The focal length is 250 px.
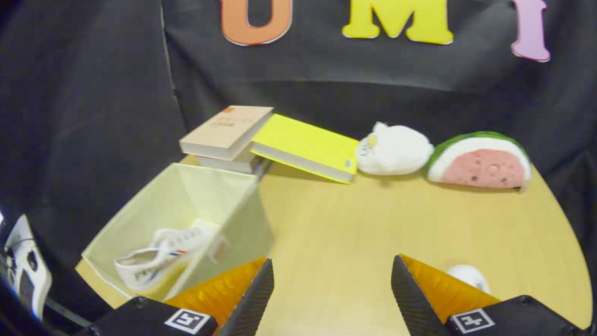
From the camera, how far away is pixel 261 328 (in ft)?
0.928

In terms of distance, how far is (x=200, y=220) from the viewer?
513 mm

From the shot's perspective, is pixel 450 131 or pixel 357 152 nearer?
pixel 357 152

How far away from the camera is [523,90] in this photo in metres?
0.539

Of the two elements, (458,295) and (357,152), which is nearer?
(458,295)

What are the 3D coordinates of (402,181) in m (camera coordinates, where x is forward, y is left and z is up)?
(0.579, -0.261, -0.041)

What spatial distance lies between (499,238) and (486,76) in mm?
606

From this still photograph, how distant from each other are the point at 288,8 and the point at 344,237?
807 mm

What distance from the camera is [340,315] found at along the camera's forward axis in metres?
0.295

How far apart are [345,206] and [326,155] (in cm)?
15.7

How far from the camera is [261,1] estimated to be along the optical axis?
662 millimetres

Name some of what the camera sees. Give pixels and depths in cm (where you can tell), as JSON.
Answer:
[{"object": "yellow book", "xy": [307, 148], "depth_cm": 59.5}, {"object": "watermelon-slice cushion", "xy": [479, 161], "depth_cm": 45.3}, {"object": "white shoe", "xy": [165, 256]}, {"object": "wooden table", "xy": [373, 239], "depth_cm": 42.7}, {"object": "white plush toy", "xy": [393, 148], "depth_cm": 54.4}]

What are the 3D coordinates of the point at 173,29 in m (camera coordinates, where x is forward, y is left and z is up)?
(0.782, 0.571, 0.662)

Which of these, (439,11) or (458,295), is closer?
(458,295)

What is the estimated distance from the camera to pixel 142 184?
0.878 meters

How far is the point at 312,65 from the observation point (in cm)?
76.2

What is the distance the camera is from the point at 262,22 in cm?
71.2

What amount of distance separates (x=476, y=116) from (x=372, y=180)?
49.5 centimetres
